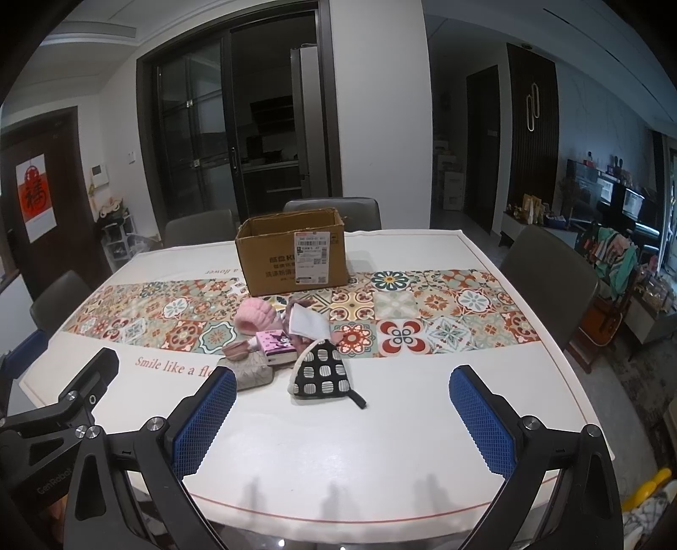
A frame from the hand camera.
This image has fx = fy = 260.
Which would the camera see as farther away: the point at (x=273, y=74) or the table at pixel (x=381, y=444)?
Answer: The point at (x=273, y=74).
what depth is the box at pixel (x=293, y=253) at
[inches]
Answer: 21.4 in.
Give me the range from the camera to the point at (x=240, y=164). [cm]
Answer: 159.6 cm.
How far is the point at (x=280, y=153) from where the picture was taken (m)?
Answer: 3.472 m.
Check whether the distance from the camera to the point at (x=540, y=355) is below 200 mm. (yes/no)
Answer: No.
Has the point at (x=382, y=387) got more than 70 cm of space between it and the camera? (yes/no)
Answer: No.
